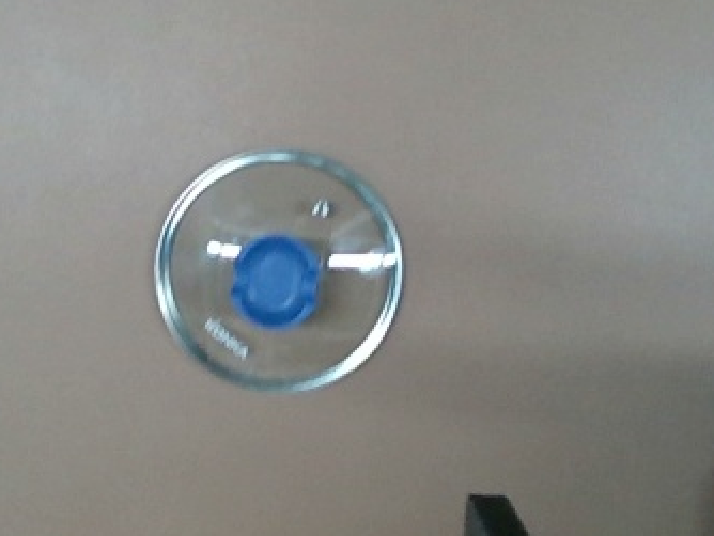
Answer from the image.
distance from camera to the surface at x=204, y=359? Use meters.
0.588 m.

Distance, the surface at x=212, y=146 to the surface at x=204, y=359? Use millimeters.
152 mm.

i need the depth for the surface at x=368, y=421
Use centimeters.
60.1 cm.

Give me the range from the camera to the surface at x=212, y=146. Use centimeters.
57.3 cm.

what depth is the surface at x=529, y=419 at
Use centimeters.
60.8 cm.

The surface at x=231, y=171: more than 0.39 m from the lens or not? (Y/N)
Y.

